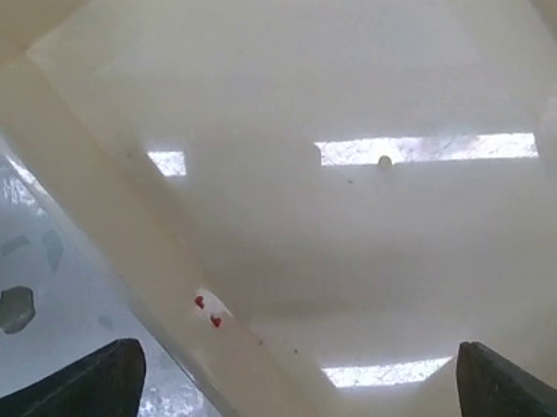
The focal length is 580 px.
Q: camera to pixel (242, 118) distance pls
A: Maybe 0.215 metres.
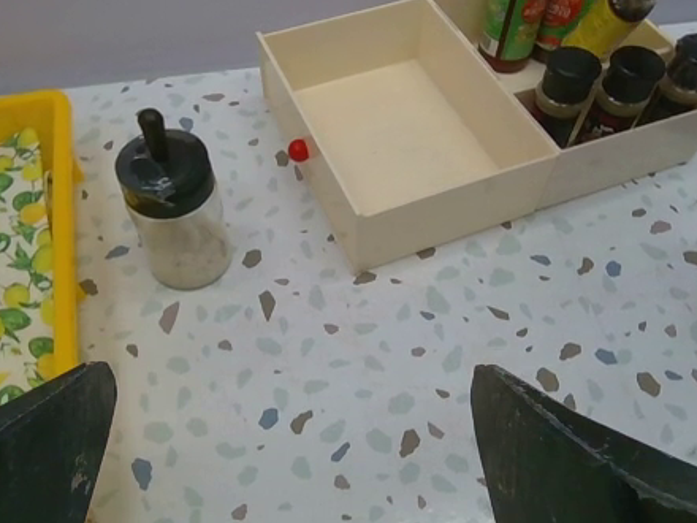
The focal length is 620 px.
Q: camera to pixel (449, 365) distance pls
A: Maybe 0.446 metres.
